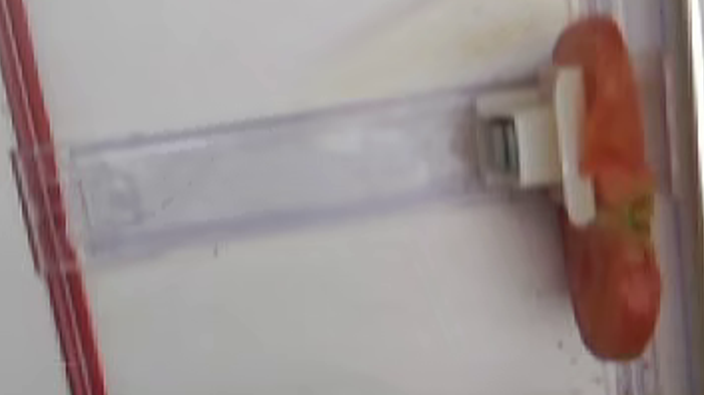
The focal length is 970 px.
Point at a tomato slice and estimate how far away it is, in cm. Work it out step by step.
Location: (611, 260)
Edge pixels: (593, 16), (619, 361)
Span in pixels = sqrt((619 - 593)**2 + (361 - 16)**2) = 346 px
Physical span ~ 8.8 cm
Distance from the camera = focal length * physical span / span in pixels = 970 * 8.8 / 346 = 24.7 cm
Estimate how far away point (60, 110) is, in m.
0.285
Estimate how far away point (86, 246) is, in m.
0.294
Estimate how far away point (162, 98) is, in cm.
28.5
